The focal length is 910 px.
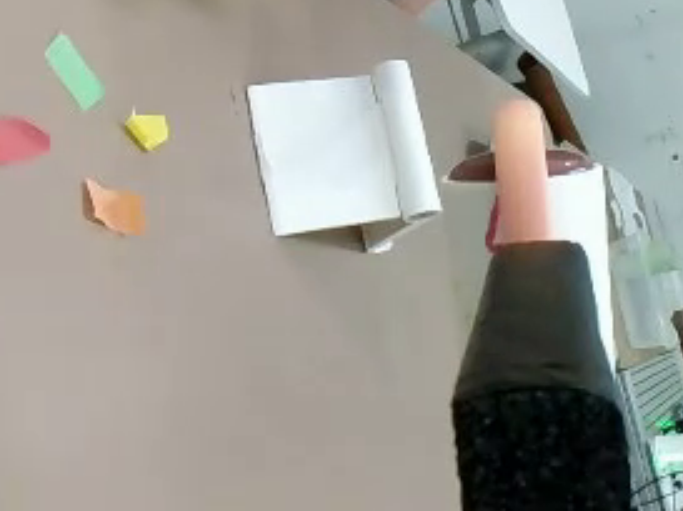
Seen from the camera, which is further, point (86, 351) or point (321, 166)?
point (321, 166)

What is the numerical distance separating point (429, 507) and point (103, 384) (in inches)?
13.13

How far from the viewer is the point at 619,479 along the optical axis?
98mm

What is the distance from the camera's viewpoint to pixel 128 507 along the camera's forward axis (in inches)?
15.74

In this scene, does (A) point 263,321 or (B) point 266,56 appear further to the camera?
(B) point 266,56

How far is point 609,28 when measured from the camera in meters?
4.080

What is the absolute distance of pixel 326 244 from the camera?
63.7 cm

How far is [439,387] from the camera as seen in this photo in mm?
744

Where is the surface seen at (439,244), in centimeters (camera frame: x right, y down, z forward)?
(8.9, -1.0, 83.3)

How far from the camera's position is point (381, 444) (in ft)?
2.047

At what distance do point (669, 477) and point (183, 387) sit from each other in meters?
1.966

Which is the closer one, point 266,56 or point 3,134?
point 3,134

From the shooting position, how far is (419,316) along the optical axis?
74.1 cm

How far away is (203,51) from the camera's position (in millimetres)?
562

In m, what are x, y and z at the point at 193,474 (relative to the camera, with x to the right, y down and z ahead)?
(-0.076, 0.109, 0.447)

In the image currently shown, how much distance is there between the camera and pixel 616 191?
8.746ft

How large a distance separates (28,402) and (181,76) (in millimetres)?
236

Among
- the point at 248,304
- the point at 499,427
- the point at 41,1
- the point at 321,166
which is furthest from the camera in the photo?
the point at 321,166

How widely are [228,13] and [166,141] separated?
0.453 ft

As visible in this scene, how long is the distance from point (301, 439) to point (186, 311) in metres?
0.117

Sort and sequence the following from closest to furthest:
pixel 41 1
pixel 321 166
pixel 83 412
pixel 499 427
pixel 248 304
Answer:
1. pixel 499 427
2. pixel 83 412
3. pixel 41 1
4. pixel 248 304
5. pixel 321 166

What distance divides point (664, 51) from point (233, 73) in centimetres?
378.1

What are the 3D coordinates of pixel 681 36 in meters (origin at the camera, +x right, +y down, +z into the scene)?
(1.540, -1.026, 3.900)
